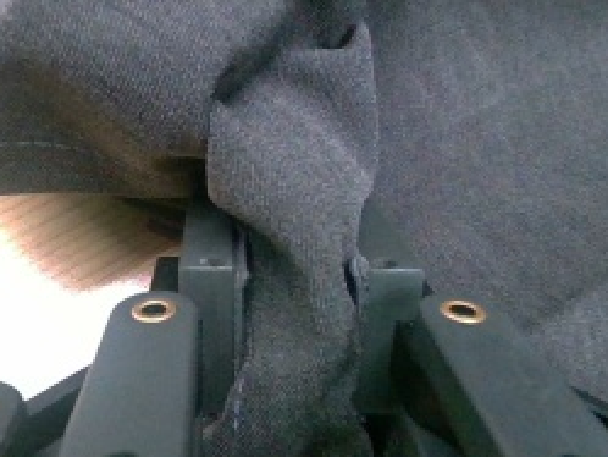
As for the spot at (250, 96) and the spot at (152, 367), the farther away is the spot at (250, 96).
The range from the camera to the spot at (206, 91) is 3.2 inches.
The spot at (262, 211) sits 3.3 inches from the camera.
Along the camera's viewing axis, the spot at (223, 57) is 3.3 inches out.
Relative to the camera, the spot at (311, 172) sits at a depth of 3.5 inches.
